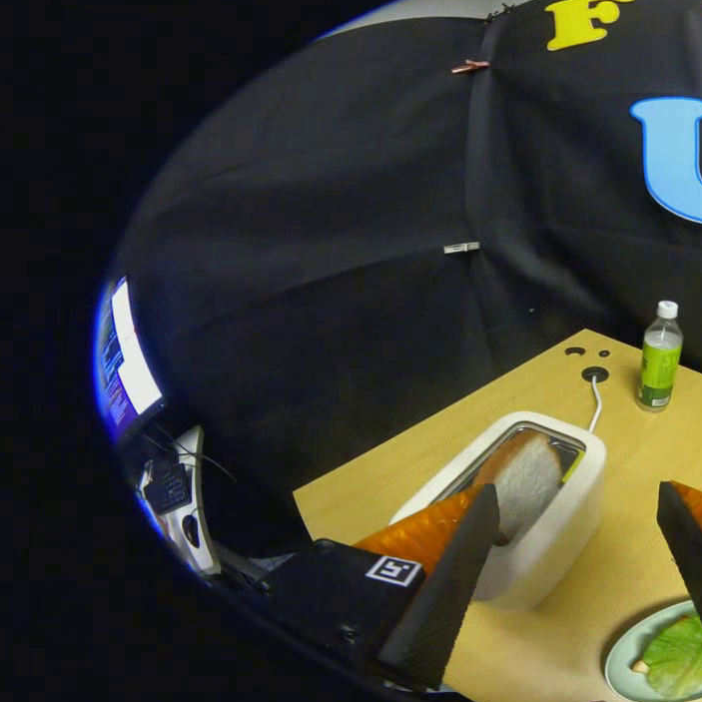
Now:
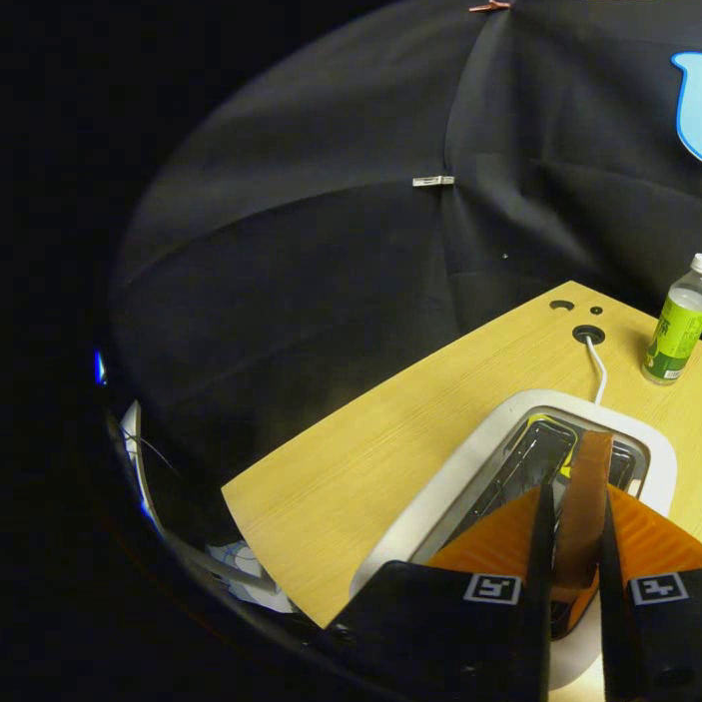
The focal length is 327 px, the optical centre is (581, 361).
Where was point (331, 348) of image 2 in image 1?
[386, 390]
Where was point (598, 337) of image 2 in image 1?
[603, 375]
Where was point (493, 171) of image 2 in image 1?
[510, 235]
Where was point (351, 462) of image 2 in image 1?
[402, 472]
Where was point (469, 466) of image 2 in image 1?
[468, 454]
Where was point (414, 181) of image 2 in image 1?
[445, 248]
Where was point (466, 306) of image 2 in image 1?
[502, 353]
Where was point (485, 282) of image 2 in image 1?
[516, 333]
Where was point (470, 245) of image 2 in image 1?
[500, 301]
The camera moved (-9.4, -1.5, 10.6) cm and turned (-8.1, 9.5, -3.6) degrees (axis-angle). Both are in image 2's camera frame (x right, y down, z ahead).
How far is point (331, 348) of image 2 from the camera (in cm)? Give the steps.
In image 1: (386, 390)
Lens distortion: too large to triangulate
Estimated depth: about 58.4 cm
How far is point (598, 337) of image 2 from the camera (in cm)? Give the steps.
In image 1: (603, 375)
Lens distortion: small
Corrected for the turn = (603, 375) rotated by (8.1, -9.5, 3.6) degrees = (549, 328)
Shift in x = 549 - 598 = -49 px
Pixels from centre = 549 - 581 = -32 px
Depth = (focal length * move right - pixels from centre * move ahead) / shift = (327 * (-9.4) - (-32) * 10.6) / (-49) = (-3073.8 - (-339.2)) / (-49) = -2734.6 / (-49) = 55.8 cm
